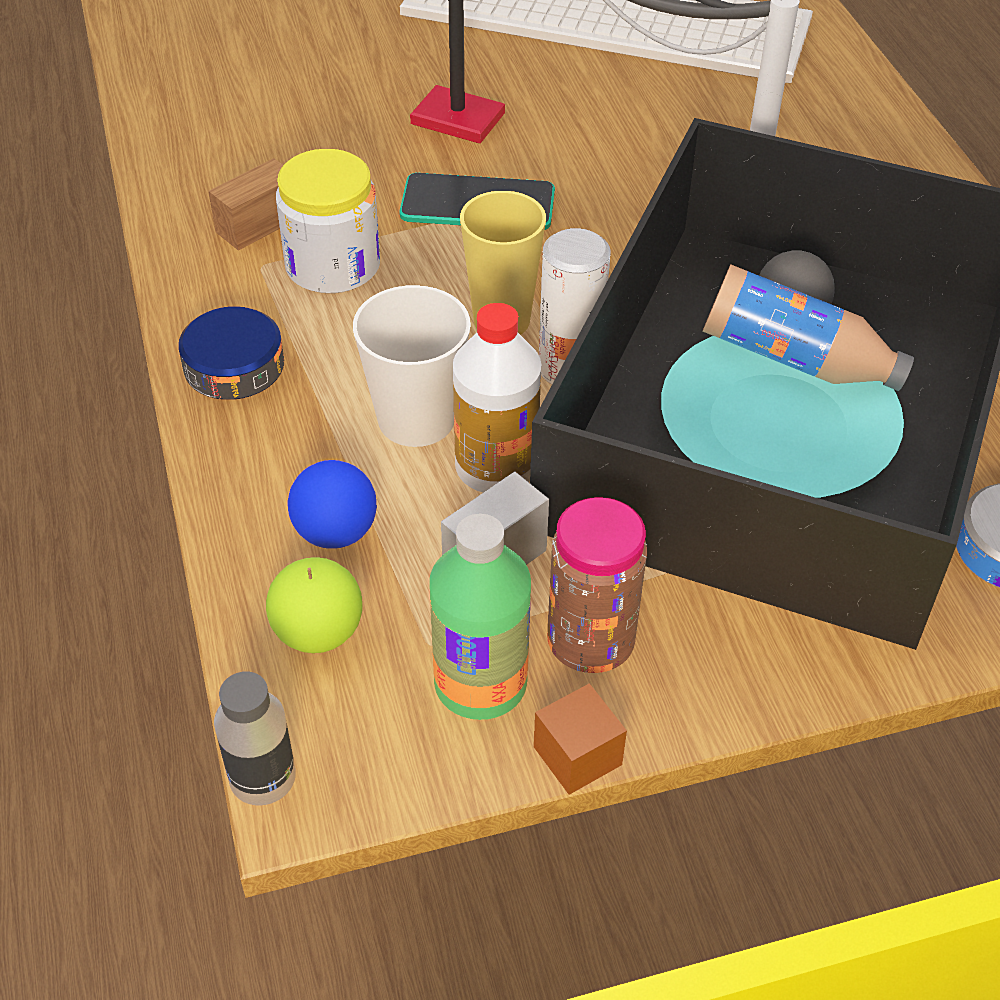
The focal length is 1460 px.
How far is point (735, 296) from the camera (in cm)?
117.0
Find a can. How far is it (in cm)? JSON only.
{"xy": [568, 292], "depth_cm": 114.0}
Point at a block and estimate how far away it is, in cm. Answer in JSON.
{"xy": [247, 205], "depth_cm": 131.6}
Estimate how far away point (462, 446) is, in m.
1.125
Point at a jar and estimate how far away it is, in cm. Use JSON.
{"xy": [596, 584], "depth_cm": 95.4}
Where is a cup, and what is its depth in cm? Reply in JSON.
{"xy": [411, 336], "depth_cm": 118.0}
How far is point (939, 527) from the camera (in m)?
1.124
